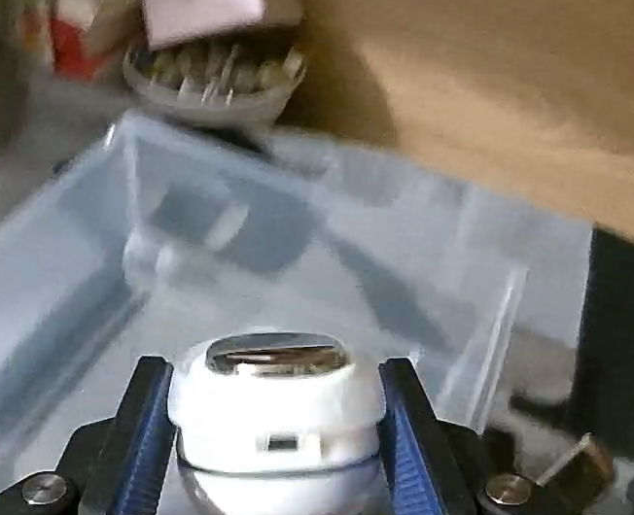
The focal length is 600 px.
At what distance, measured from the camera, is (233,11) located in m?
0.29

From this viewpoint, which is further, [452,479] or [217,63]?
[217,63]

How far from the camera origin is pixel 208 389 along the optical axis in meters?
0.10

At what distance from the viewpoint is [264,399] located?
0.316 ft

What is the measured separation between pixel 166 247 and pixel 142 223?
0.01m

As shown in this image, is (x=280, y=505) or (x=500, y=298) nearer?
(x=280, y=505)

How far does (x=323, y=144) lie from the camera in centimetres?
33.8

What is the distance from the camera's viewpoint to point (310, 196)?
0.695 feet

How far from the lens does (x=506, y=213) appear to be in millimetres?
332

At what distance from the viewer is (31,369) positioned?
219 millimetres

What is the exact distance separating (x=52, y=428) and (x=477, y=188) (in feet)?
0.86

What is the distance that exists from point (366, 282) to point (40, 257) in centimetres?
12.0

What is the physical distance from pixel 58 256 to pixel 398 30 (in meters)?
0.24

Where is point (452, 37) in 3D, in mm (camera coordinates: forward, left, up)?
(337, -83, 130)

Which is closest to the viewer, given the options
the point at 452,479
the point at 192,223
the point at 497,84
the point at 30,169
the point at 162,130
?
the point at 452,479

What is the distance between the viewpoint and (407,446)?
0.308 ft

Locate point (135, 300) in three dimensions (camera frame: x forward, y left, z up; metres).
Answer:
(0.253, 0.079, -0.019)
